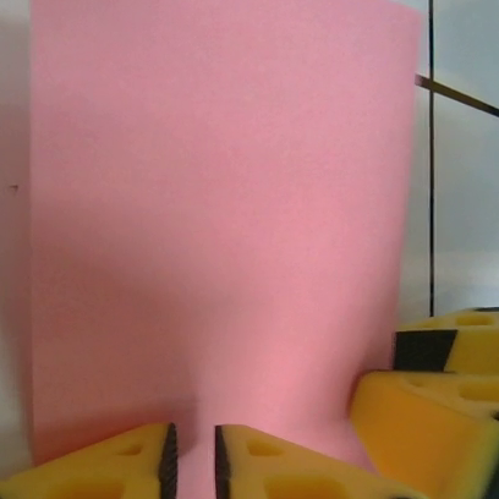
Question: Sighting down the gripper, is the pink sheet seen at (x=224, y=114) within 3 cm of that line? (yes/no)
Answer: No.

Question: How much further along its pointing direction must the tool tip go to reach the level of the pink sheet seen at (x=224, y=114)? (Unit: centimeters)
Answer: 4.2 cm.

